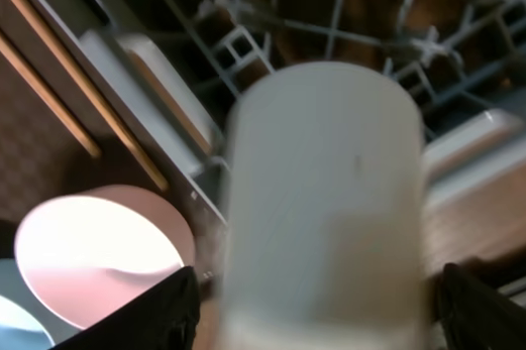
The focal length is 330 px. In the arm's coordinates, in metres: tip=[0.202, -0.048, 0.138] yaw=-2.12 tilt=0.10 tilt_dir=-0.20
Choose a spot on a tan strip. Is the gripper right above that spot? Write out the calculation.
Tan strip: at (43, 30)
Where the gripper would land: (321, 155)
Gap right in the picture ~ -0.180 m
Gap up in the picture ~ 0.082 m
Picture right, in the arm's axes = (cos(yaw), sin(yaw)) = (cos(-2.12), sin(-2.12)) = (-0.522, -0.853)
Picture up, in the arm's axes = (-sin(yaw), cos(yaw)) = (0.853, -0.522)
Move = gap right * picture right + gap up * picture up = -0.180 * (-0.522, -0.853) + 0.082 * (0.853, -0.522) = (0.164, 0.111) m
Target = tip + move = (0.202, -0.048) + (0.164, 0.111) = (0.366, 0.063) m
Length of the move = sqrt(0.164**2 + 0.111**2) = 0.198 m
Lined up (within 0.02 m)? 0.198 >= 0.02, so no
